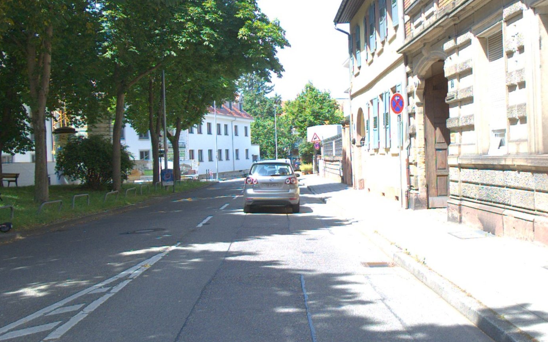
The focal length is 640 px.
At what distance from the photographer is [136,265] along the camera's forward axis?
998 centimetres

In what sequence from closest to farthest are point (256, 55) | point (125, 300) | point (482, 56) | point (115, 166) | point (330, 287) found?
point (125, 300), point (330, 287), point (482, 56), point (256, 55), point (115, 166)

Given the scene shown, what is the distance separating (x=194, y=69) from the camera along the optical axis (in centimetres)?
3333

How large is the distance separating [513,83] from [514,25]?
0.93m

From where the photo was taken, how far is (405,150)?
748 inches

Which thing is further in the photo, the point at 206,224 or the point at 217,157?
the point at 217,157

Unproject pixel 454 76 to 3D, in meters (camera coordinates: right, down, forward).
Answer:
(3.85, -1.92, 13.48)

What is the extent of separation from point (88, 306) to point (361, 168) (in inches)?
949

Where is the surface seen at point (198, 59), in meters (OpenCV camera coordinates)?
(-3.68, -5.18, 31.40)

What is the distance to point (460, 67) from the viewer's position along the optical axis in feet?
43.5

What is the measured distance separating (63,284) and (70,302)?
1408 mm

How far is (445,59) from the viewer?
47.4 feet

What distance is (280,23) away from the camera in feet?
102

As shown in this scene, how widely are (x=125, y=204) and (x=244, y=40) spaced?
872 centimetres

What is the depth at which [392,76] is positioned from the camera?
20.7m

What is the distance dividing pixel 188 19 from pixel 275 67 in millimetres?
4614

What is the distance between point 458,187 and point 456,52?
8.98ft

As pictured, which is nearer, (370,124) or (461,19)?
(461,19)

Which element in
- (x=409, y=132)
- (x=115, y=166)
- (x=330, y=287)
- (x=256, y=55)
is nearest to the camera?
(x=330, y=287)

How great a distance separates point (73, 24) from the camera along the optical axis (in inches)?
1001

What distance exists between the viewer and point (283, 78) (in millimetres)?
31634

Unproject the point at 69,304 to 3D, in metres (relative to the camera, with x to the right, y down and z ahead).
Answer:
(-2.26, 1.42, 7.23)

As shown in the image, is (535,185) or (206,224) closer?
(535,185)
